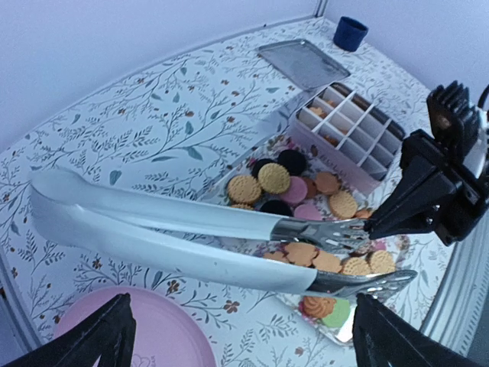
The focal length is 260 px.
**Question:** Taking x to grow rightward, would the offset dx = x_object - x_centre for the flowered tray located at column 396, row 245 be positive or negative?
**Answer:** positive

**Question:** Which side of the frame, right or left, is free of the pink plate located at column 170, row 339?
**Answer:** right

